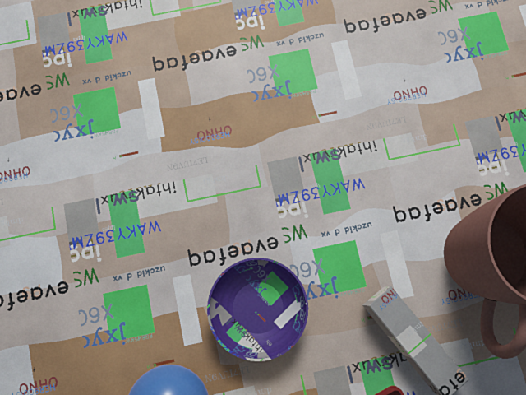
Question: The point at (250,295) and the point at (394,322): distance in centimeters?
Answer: 12.6 centimetres.

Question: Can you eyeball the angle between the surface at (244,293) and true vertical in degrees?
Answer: 89 degrees.

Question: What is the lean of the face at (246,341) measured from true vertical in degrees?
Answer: 48 degrees.

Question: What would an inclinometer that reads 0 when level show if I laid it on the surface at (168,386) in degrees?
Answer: 40 degrees.

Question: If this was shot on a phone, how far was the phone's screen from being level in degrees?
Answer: 11 degrees.

